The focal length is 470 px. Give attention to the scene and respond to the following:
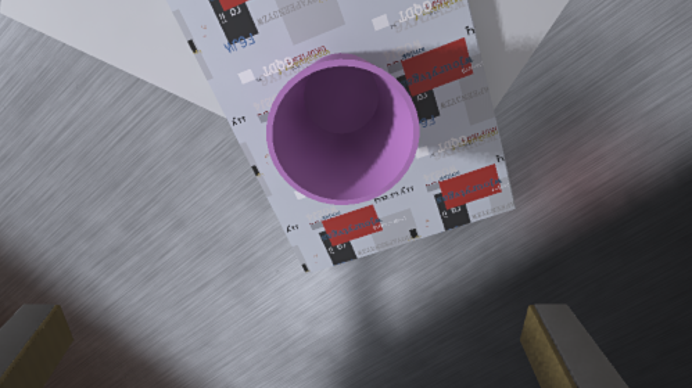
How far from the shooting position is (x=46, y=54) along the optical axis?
30.0 cm

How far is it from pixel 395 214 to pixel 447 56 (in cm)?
11.4

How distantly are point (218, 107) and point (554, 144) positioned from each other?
23.2 cm

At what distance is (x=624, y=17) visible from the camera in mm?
298

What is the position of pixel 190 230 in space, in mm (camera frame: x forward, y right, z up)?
(361, -120, -28)

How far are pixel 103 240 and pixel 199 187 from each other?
0.093 m

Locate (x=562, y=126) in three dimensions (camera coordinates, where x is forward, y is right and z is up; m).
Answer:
(0.329, 0.148, 0.046)

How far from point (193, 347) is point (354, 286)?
158 mm

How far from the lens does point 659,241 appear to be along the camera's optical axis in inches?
14.71

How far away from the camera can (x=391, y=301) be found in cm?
39.6

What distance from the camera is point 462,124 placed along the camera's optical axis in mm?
315

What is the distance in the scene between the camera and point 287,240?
36.7 centimetres

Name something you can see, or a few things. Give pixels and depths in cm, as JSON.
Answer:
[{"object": "book", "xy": [376, 22], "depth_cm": 28.5}, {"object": "cup", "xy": [343, 130], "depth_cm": 31.1}]

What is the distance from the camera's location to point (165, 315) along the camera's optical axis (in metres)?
0.399

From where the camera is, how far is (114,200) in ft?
1.141
